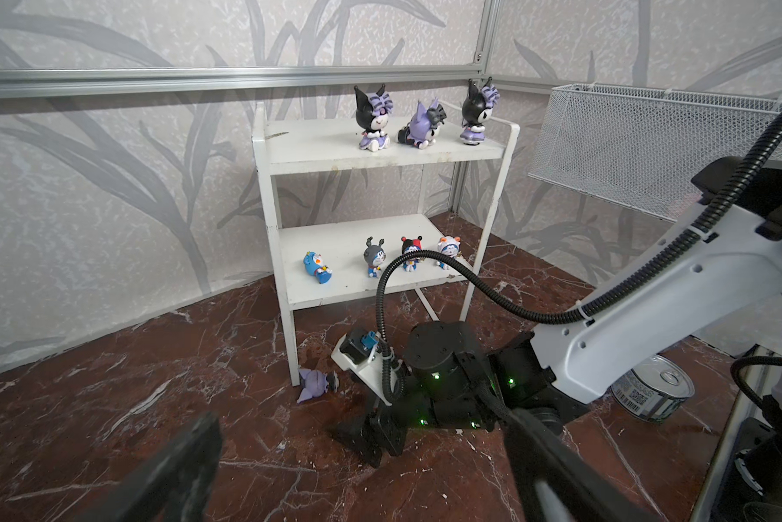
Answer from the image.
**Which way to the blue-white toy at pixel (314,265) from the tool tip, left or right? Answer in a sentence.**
In the photo, the blue-white toy at pixel (314,265) is found to the left of the gripper.

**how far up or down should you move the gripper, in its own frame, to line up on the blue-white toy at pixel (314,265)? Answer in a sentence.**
For the arm to point straight at the blue-white toy at pixel (314,265), its up/down shift in the end effector's frame is 10.5 centimeters down.

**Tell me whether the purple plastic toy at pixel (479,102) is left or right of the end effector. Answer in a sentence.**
To grasp the purple plastic toy at pixel (479,102), the jaws have to slide right.

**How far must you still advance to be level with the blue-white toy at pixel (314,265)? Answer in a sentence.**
The along-axis distance from the fingertips to the blue-white toy at pixel (314,265) works out to 30.6 centimeters.

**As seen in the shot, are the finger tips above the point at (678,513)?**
Yes.

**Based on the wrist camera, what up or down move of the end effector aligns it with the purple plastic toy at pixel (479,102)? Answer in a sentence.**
Aligning the fingers with the purple plastic toy at pixel (479,102), as seen in the wrist camera, takes a vertical move of 8.8 centimeters up.

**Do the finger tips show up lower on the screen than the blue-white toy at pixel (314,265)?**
Yes.

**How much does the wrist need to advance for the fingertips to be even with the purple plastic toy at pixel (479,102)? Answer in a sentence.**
The approach-axis offset between the TCP and the purple plastic toy at pixel (479,102) is 29.9 centimeters.

